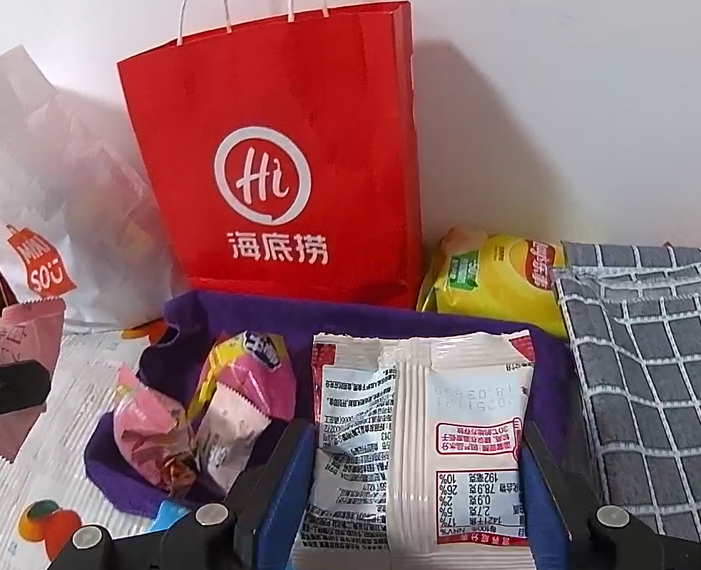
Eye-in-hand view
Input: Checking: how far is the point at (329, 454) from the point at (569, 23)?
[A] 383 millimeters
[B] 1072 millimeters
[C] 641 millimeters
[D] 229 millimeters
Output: [A] 383 millimeters
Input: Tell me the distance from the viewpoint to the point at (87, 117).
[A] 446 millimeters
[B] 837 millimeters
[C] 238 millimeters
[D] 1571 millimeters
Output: [A] 446 millimeters
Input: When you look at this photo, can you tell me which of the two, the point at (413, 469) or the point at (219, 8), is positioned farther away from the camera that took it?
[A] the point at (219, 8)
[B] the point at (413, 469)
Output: [A] the point at (219, 8)
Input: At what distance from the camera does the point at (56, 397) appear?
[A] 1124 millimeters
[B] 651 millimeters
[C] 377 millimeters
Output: [C] 377 millimeters
